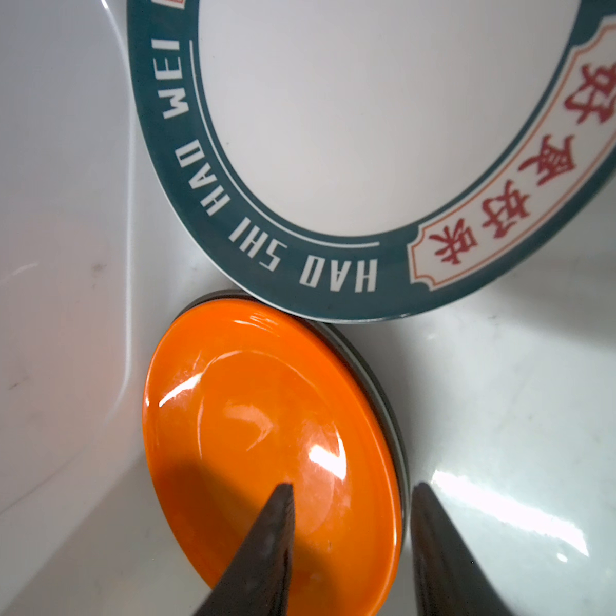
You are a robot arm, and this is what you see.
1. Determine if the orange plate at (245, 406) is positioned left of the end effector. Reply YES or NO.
YES
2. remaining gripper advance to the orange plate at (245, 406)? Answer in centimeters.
Around 6.7 centimeters forward.
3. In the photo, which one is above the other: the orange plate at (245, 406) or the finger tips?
The orange plate at (245, 406) appears above the finger tips in the photo.
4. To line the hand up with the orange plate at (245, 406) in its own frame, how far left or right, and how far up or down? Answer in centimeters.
The gripper should go 5.0 centimeters left and 2.9 centimeters down.
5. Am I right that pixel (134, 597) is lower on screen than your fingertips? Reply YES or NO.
YES.
